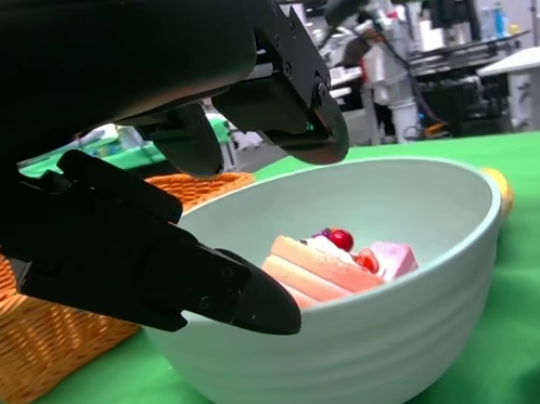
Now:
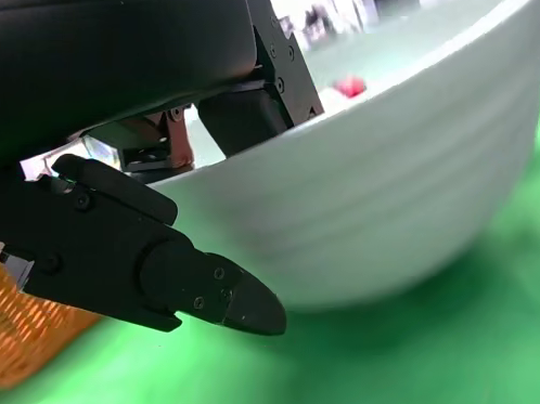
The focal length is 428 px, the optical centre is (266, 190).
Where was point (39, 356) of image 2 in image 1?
[43, 386]
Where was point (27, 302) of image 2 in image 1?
[40, 340]
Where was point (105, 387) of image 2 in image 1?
out of view
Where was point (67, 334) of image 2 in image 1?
[70, 367]
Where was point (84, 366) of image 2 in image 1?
out of view
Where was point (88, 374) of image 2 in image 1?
out of view
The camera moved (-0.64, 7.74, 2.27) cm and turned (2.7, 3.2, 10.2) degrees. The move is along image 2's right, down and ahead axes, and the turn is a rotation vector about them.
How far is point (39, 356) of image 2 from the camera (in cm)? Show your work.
Match in image 1: (43, 386)
Lens distortion: small
Corrected for the turn = (43, 386) rotated by (-2.7, -3.2, -10.2) degrees = (48, 458)
Disparity in y = 458 − 356 = 102 px
Pixels from centre = 458 − 190 = 268 px
Depth = (focal length × move down − pixels from centre × move ahead) ÷ disparity = (428 × 7.74 − 268 × 2.27) ÷ 102 = (3312.72 − 608.36) ÷ 102 = 2704.36 ÷ 102 = 26.5 cm
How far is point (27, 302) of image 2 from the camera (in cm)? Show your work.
Match in image 1: (40, 340)
Lens distortion: small
Corrected for the turn = (40, 340) rotated by (-2.7, -3.2, -10.2) degrees = (38, 410)
Disparity in y = 410 − 302 = 108 px
Pixels from centre = 410 − 190 = 220 px
Depth = (focal length × move down − pixels from centre × move ahead) ÷ disparity = (428 × 7.74 − 220 × 2.27) ÷ 108 = (3312.72 − 499.4) ÷ 108 = 2813.32 ÷ 108 = 26.0 cm
